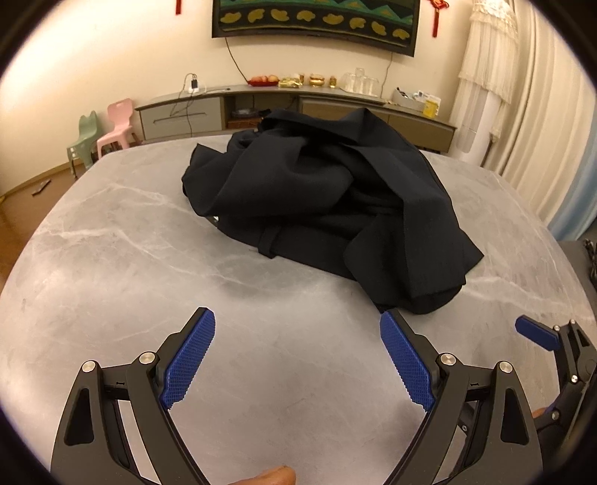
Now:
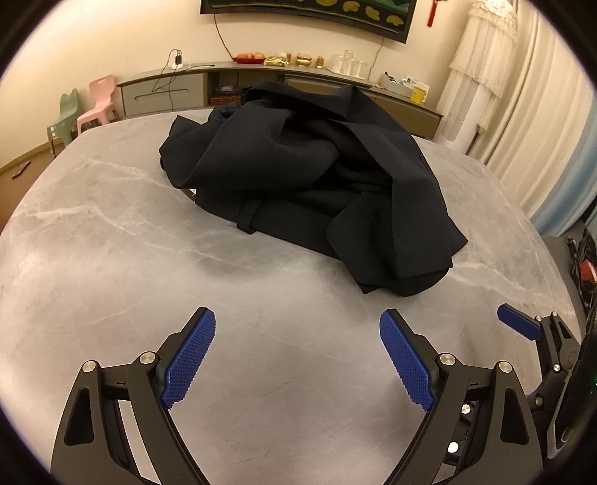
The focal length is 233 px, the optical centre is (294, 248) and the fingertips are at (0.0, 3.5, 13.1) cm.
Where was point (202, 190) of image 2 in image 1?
[224, 217]
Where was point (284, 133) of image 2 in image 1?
[300, 160]
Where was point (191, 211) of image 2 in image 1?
[213, 236]
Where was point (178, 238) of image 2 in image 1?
[201, 262]
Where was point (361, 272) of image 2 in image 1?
[377, 292]
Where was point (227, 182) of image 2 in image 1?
[250, 211]
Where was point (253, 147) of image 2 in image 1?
[273, 177]
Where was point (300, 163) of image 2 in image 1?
[317, 190]
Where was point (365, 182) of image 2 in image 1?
[380, 205]
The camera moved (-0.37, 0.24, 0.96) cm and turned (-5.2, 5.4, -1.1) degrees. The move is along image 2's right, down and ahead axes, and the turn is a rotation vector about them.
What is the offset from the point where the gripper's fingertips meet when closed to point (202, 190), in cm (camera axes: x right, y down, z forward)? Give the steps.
In image 1: (224, 217)
Lens distortion: small
With the camera's turn undone = (224, 217) rotated by (5.2, -5.4, 1.1) degrees = (199, 192)
Disparity in x = 199 - 202 = -3 px, too small to triangulate
Estimated depth ≈ 24.4 cm
Right of the camera ≈ -10.5 cm
Down from the camera ≈ -6.6 cm
Offset = (right, down, depth) - fingertips = (-10.5, -6.6, 24.4) - (0.0, 3.5, 13.1) = (-10.5, -10.1, 11.3) cm
Would closing now pinch that exact spot? no
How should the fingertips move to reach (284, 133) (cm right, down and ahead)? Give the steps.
In image 1: (300, 160)
Lens distortion: small
With the camera's turn undone = (300, 160) rotated by (5.2, -5.4, 1.1) degrees = (280, 135)
Disparity in x = 280 - 284 = -4 px, too small to triangulate
Estimated depth ≈ 21.3 cm
Right of the camera ≈ -1.0 cm
Down from the camera ≈ -11.6 cm
Offset = (right, down, depth) - fingertips = (-1.0, -11.6, 21.3) - (0.0, 3.5, 13.1) = (-1.0, -15.1, 8.2) cm
Would closing now pinch that exact spot? no
